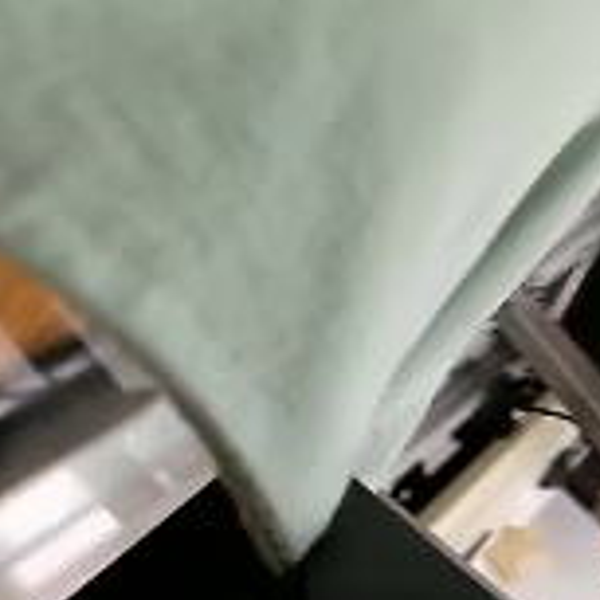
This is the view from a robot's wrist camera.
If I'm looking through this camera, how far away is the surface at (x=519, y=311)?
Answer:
546 millimetres
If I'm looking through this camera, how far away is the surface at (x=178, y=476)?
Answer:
363 millimetres
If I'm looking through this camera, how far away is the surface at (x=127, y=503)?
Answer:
343 millimetres
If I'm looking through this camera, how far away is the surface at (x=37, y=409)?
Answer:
272 millimetres
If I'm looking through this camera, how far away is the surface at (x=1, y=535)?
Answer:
288 millimetres
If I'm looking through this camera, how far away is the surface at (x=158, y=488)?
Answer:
356 millimetres
